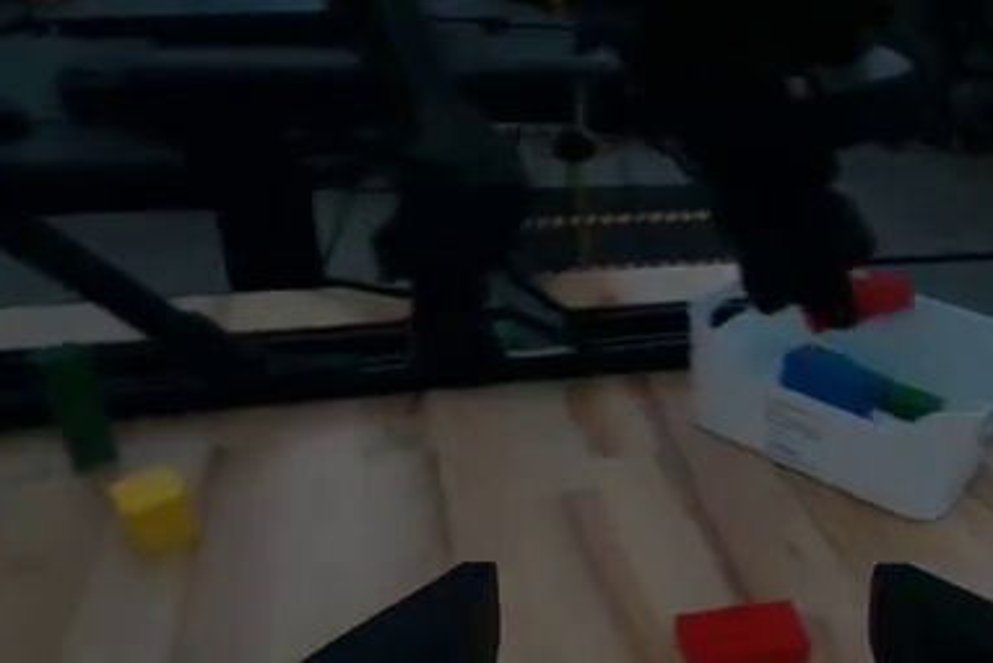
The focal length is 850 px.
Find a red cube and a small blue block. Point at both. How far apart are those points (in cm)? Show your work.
Red cube: pixel (739, 640), depth ≈ 39.7 cm
Small blue block: pixel (820, 373), depth ≈ 57.1 cm
Gap across the image ≈ 16.3 cm
Depth gap = 57.1 − 39.7 = 17.4 cm
Distance = √(gap across the image² + depth gap²) = √(16.3² + 17.4²) = 23.8 cm
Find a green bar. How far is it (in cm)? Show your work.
Position in the image: (74, 391)
Opposite edges: (59, 345), (99, 466)
Size in pixels = √((99 − 59)² + (466 − 345)²) = 127 px
Physical size ≈ 7.5 cm
Distance from the camera = focal length × physical size ÷ size in pixels = 850 × 7.5 ÷ 127 = 50.2 cm
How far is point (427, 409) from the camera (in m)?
0.574
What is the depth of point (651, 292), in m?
0.719
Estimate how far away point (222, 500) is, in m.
0.485
